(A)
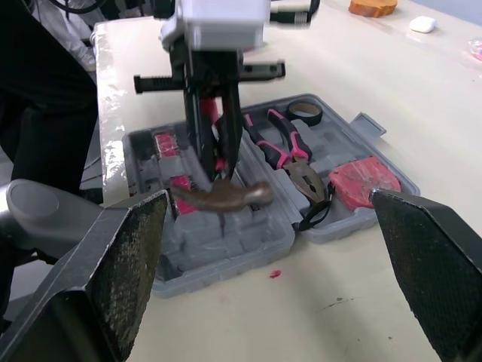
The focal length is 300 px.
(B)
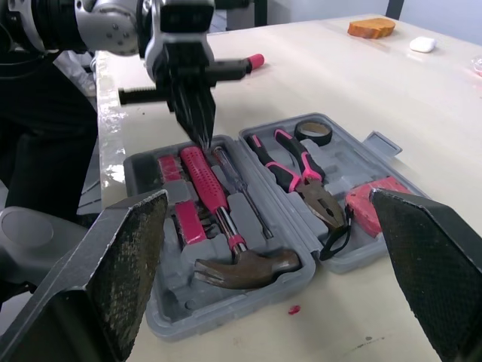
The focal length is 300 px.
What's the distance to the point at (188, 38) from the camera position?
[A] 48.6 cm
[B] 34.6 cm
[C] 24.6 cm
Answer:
[C] 24.6 cm
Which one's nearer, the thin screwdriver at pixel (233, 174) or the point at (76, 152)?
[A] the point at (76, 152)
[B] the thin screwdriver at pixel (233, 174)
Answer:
[B] the thin screwdriver at pixel (233, 174)
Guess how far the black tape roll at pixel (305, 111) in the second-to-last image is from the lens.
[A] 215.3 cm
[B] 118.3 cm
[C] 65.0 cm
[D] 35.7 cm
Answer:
[D] 35.7 cm
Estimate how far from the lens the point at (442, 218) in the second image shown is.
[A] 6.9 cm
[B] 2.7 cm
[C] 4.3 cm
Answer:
[A] 6.9 cm
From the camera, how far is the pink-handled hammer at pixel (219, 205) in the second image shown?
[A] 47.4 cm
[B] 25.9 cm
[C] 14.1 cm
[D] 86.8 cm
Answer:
[B] 25.9 cm
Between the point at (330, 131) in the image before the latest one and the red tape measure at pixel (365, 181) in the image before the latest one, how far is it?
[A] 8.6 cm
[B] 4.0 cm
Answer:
[A] 8.6 cm
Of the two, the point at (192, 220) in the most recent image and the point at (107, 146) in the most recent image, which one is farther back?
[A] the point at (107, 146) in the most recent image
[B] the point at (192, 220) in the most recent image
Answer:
[A] the point at (107, 146) in the most recent image
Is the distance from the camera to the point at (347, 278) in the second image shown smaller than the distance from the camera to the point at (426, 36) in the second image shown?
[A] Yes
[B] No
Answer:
[A] Yes
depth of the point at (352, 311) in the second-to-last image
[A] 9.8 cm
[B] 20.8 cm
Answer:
[B] 20.8 cm
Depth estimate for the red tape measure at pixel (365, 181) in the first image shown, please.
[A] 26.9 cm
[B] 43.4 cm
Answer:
[A] 26.9 cm
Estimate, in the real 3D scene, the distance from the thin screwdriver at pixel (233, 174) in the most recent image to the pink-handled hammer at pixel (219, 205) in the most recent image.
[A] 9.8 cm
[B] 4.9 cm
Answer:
[B] 4.9 cm
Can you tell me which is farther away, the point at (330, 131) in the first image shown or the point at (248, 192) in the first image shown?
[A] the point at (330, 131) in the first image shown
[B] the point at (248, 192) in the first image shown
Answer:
[A] the point at (330, 131) in the first image shown
